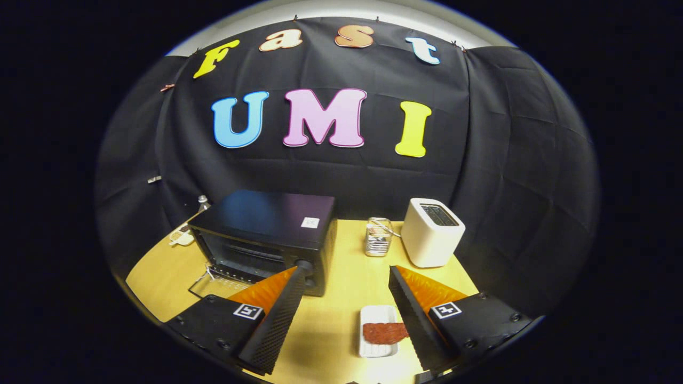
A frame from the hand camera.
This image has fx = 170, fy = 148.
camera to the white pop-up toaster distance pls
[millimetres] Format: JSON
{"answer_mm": 401}

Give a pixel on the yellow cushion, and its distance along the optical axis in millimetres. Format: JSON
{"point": null, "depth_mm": null}

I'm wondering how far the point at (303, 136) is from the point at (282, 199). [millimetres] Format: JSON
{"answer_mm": 425}

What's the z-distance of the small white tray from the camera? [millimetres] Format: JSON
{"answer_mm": 268}

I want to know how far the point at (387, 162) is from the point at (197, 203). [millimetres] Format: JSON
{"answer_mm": 1074}

